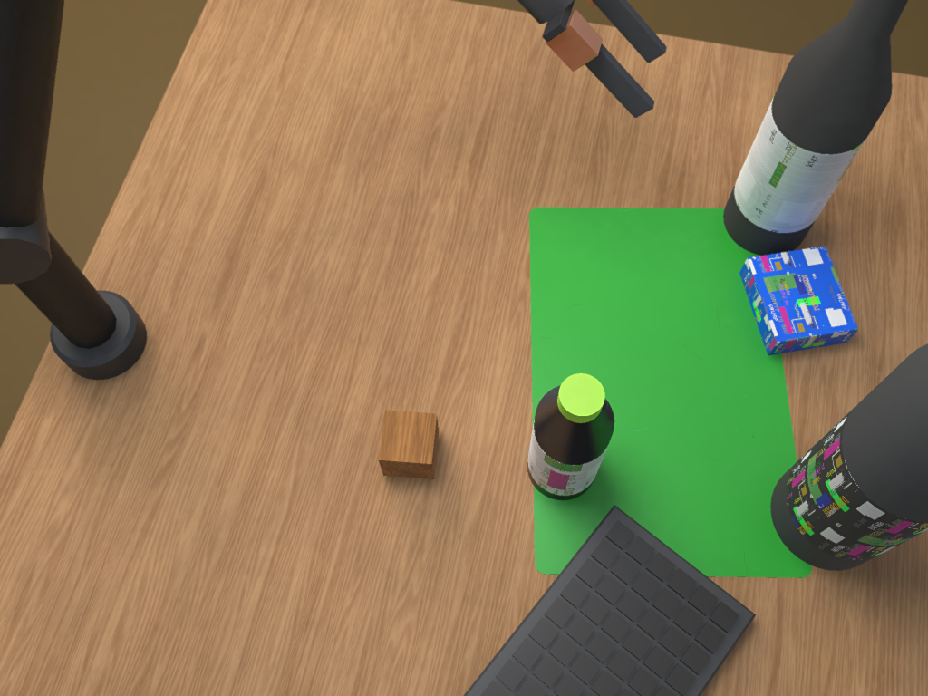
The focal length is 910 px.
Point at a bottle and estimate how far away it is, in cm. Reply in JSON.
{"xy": [569, 438], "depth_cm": 61.2}
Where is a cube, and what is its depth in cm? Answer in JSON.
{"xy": [409, 444], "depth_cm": 70.2}
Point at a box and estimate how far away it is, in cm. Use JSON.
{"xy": [797, 300], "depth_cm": 76.5}
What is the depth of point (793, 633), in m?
0.679
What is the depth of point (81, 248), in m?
1.931
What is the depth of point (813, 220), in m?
0.776
